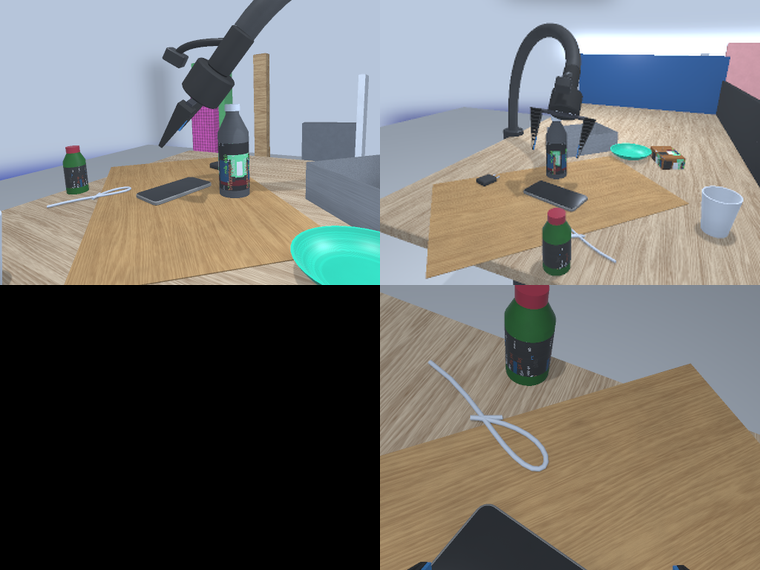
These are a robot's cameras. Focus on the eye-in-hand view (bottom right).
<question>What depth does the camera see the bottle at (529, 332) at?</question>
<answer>11.1 in</answer>
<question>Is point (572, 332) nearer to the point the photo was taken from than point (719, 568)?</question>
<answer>nope</answer>
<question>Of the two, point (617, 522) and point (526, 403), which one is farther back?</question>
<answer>point (526, 403)</answer>
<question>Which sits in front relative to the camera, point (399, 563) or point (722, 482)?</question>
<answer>point (399, 563)</answer>
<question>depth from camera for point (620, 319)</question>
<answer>76.4 in</answer>
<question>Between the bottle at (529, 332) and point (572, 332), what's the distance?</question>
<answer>62.9 in</answer>
